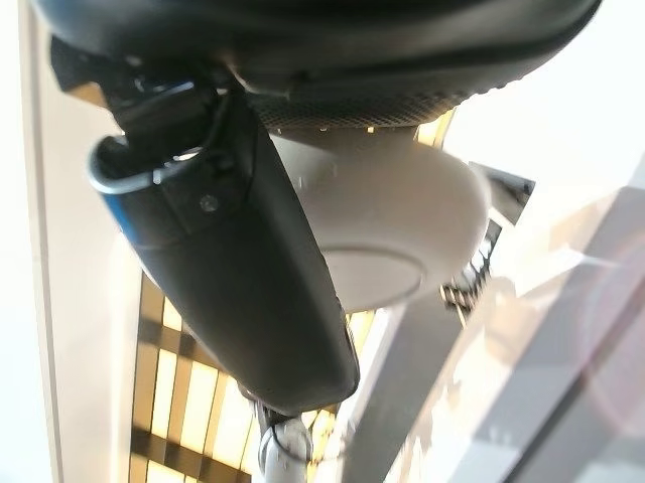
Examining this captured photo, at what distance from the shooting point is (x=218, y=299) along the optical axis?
0.206 feet

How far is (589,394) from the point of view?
0.645 ft

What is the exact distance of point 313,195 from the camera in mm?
109

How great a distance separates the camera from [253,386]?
0.08 m

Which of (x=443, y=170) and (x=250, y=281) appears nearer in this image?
(x=250, y=281)

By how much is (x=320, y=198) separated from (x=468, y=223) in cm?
6.5

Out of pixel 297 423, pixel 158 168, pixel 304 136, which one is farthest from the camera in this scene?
pixel 297 423

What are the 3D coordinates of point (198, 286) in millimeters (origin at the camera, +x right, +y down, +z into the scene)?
(-24, 7, 61)

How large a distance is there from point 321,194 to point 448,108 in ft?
0.16

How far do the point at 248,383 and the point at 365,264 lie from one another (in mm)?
71

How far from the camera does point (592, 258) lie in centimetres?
18.4

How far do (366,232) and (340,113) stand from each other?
0.181 feet

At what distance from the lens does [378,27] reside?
4.6 cm

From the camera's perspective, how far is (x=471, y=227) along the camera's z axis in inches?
5.12

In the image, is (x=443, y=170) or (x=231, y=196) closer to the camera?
(x=231, y=196)

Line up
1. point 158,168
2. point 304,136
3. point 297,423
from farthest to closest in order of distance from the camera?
1. point 297,423
2. point 304,136
3. point 158,168

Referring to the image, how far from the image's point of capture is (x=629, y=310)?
0.584 feet

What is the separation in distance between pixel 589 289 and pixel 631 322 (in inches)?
1.16

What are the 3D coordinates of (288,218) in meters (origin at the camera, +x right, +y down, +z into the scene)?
(-0.007, -0.007, 0.061)

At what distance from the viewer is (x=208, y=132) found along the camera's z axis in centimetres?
5.1

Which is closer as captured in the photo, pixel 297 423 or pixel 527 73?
pixel 527 73

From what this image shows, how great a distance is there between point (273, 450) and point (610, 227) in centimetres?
41.8

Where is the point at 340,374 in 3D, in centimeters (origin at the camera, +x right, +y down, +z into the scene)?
(0.5, 3.4, 8.3)
